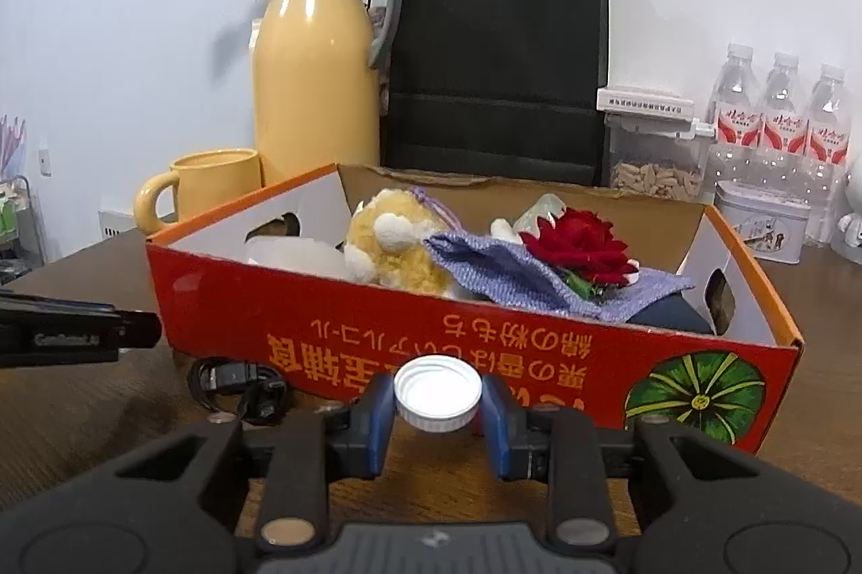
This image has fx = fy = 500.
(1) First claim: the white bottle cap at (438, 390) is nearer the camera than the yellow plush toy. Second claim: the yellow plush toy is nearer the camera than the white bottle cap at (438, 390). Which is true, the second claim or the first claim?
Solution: The first claim.
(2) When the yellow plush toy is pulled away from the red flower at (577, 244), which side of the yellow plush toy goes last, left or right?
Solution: Right.
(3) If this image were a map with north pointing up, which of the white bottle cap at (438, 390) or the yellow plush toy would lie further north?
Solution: The yellow plush toy.
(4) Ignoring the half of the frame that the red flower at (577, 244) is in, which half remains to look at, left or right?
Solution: Left.
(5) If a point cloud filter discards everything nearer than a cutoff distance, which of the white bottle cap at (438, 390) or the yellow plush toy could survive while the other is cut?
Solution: The yellow plush toy.
